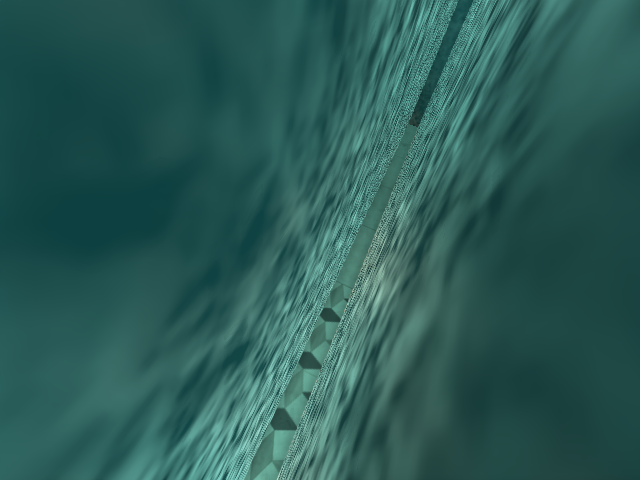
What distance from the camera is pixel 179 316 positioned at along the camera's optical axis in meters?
0.123

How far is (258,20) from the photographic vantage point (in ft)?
0.310

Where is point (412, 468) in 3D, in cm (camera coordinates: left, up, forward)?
(-2.7, -6.8, 8.4)

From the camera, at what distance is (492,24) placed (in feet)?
1.125

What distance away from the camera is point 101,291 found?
0.256ft

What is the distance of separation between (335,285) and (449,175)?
1.310 m

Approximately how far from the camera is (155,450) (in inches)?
6.17

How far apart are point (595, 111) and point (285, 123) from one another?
0.118 metres

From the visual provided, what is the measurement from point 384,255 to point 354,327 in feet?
0.425

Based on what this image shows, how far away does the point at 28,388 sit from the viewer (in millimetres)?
69

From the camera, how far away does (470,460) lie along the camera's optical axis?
0.061 m

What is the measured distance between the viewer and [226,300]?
167 millimetres

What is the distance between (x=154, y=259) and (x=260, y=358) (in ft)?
0.944

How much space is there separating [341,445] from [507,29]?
34.3cm

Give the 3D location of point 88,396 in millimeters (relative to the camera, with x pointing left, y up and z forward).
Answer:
(74, -50, 90)

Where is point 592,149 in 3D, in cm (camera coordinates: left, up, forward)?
(-6.2, 2.1, 6.4)

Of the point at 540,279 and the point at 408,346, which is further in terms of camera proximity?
the point at 408,346

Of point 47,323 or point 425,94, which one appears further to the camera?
point 425,94

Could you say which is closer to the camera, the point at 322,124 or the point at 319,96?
the point at 319,96

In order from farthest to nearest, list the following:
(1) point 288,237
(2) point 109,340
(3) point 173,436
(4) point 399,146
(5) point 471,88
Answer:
(4) point 399,146 > (5) point 471,88 > (1) point 288,237 > (3) point 173,436 > (2) point 109,340

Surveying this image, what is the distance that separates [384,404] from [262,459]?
1.118m

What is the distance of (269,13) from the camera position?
9.8cm

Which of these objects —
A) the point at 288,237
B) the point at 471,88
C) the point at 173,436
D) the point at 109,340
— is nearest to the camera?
the point at 109,340
